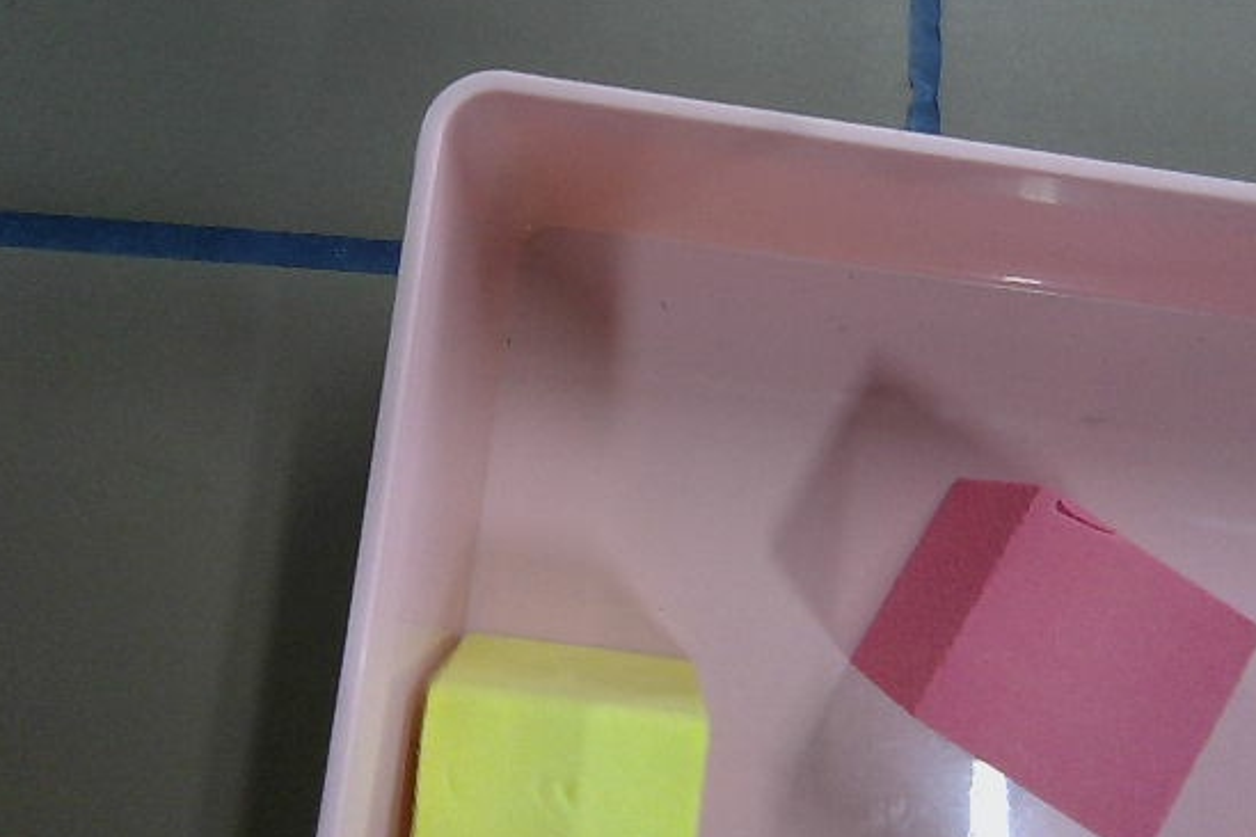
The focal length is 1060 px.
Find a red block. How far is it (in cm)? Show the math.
Position in the image: (1035, 636)
Opposite edges: (989, 763), (1129, 543)
Size in pixels = √((1129 − 989)² + (763 − 543)²) = 261 px
Real size ≈ 6.0 cm
Distance = focal length × real size / size in pixels = 1060 × 6.0 / 261 = 24.4 cm
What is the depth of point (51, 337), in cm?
29.6
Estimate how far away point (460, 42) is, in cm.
31.2
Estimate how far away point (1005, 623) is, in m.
0.25
